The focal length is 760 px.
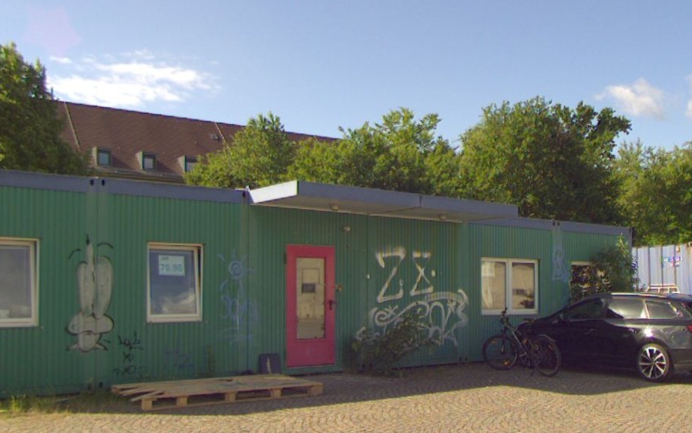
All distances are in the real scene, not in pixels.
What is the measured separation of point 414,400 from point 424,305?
5.27m

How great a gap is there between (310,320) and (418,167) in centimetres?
2598

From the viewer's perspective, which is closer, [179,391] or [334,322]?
[179,391]

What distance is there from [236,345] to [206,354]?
1.84 ft

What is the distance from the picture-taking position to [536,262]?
1692 cm

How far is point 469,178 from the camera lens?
137 ft

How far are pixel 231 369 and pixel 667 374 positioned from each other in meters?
7.03

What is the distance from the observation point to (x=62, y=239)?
35.8ft

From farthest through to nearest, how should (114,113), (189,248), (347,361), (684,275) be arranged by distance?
(114,113)
(684,275)
(347,361)
(189,248)

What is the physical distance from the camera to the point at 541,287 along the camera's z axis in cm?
1690

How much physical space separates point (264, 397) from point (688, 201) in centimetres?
5321

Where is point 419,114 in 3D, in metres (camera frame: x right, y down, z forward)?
(7.04, -9.20, 72.25)

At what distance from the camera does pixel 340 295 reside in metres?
13.6

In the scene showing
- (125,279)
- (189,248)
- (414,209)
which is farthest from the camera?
(414,209)

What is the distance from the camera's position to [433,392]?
10148mm

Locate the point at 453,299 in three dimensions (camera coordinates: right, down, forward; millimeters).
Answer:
(2199, 1618, 15278)

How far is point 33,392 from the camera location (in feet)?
31.6

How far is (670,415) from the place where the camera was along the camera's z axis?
337 inches

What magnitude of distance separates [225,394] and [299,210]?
4139mm

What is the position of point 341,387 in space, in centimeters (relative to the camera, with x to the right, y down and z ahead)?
(-5, 233, 1067)

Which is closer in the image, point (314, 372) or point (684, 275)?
point (314, 372)

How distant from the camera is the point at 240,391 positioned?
10.0 meters
